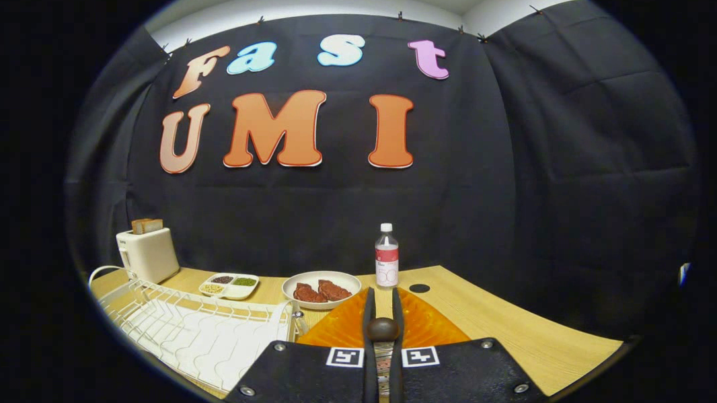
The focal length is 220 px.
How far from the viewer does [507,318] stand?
0.936 feet

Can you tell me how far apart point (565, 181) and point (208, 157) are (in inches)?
50.06

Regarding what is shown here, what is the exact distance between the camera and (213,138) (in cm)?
62.6

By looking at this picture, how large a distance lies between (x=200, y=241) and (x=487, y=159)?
111.3 centimetres

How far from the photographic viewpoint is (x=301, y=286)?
0.51m

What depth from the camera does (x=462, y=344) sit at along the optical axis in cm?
6.1

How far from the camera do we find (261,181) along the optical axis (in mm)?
658

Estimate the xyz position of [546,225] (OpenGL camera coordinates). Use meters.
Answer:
(0.690, -0.105, -0.592)

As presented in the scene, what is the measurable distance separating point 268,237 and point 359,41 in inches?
36.10

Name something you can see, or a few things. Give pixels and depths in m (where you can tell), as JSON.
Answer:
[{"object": "white dish rack", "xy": [193, 332]}, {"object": "divided dish", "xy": [229, 286], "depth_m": 0.463}, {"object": "toaster", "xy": [146, 253]}, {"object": "water bottle", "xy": [387, 256]}, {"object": "orange plate", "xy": [426, 325]}, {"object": "dark spoon", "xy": [382, 329], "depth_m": 0.083}]

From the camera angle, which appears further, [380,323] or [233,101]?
[233,101]

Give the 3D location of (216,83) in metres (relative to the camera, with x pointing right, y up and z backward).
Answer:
(-0.584, 0.527, -0.607)

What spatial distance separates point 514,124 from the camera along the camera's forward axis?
0.67 meters

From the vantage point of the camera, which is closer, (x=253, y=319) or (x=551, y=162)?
(x=253, y=319)

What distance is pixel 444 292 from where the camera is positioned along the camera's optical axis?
18.47 inches

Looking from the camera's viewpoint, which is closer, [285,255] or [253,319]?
[253,319]

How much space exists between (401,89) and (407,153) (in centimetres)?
28.4

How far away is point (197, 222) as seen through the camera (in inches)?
24.90
